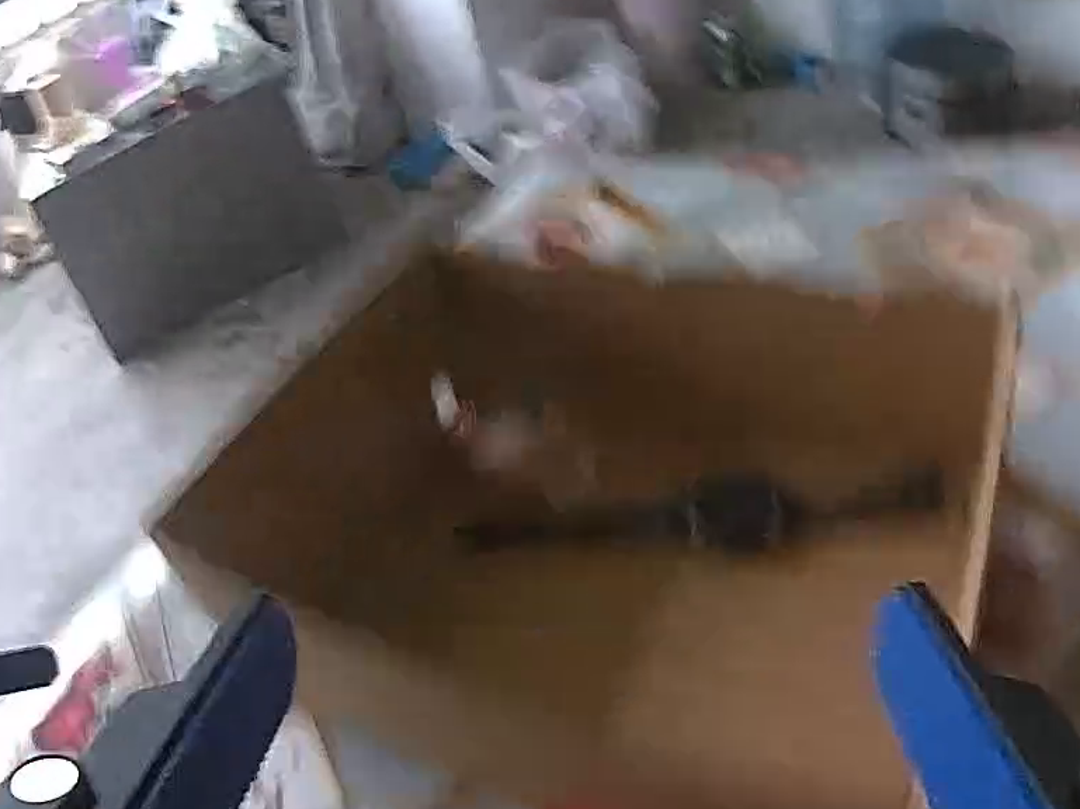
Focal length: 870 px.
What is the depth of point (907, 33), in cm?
167.3
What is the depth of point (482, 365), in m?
0.451
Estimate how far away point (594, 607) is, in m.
0.375
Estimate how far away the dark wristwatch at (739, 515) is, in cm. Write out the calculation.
Physical span ≈ 23.2 cm
Endpoints: (462, 526), (945, 508)
Span in the image = √((945 − 462)² + (526 − 508)²) = 483 px
Depth = focal length × physical span / span in the image = 870 × 23.2 / 483 = 41.8 cm
